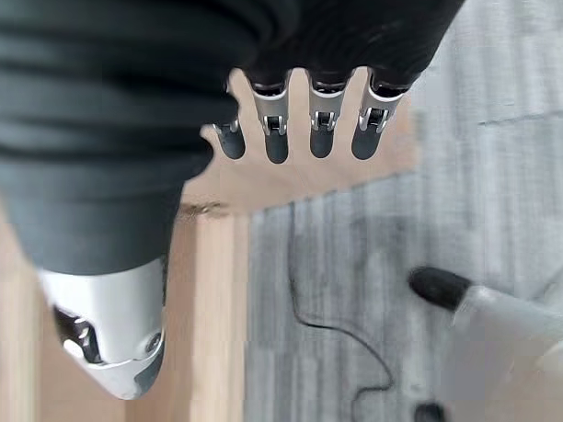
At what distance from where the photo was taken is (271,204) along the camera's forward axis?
670 mm

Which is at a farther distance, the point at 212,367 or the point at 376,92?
the point at 212,367

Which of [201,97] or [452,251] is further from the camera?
[452,251]

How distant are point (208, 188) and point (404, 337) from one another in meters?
0.48

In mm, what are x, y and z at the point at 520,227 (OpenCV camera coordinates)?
(421, 30, 537)

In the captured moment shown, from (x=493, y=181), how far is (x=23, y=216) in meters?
0.68

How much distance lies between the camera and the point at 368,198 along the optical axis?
647mm

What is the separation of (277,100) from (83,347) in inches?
4.36

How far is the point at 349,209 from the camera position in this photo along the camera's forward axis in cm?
66.0

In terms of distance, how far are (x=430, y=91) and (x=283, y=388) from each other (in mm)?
727

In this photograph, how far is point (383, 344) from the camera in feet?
1.96

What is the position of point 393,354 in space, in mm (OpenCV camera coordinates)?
(225, 290, 589)

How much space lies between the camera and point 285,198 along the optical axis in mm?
641

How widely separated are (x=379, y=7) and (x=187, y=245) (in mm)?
753

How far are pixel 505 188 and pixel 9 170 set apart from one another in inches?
26.74

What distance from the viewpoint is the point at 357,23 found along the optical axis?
2.66 inches

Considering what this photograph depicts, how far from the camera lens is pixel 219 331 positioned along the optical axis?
0.70 metres

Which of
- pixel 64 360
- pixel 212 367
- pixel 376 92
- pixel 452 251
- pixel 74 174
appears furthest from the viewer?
pixel 212 367

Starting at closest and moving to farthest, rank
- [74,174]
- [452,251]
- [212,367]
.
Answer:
[74,174]
[452,251]
[212,367]

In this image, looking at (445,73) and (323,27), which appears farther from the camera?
(445,73)

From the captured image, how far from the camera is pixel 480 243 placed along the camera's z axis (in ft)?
1.83

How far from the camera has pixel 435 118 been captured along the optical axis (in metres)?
0.61

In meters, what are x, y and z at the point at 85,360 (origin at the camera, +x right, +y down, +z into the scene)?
(-0.049, 0.038, 0.069)
